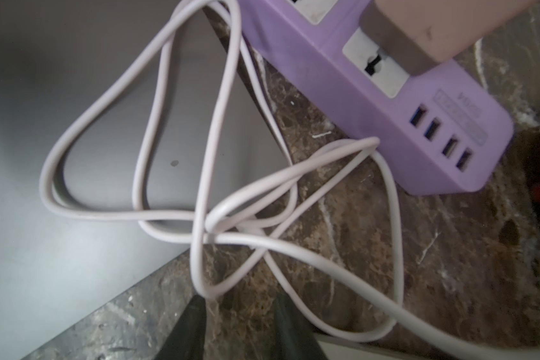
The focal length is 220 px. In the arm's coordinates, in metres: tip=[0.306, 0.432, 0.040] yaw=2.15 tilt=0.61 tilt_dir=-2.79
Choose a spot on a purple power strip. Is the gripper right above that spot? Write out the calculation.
Purple power strip: at (442, 147)
Going straight down, the gripper lands at: (234, 287)
Offset right in the image ≈ 0.098 m
Offset up in the image ≈ 0.068 m
Image right, in the arm's axes = (cos(yaw), sin(yaw)) = (cos(2.15), sin(2.15)) = (-0.547, 0.837)
Image up, in the arm's axes = (-sin(yaw), cos(yaw)) = (-0.837, -0.547)
Move = offset right × image right + offset up × image up = 0.098 × (-0.547, 0.837) + 0.068 × (-0.837, -0.547) = (-0.111, 0.045) m
Goal = tip + move = (0.306, 0.432) + (-0.111, 0.045) = (0.195, 0.477) m
Distance to move = √((-0.111)² + 0.045²) = 0.120 m
Lined up (within 0.02 m)? 0.120 ≥ 0.02, so no
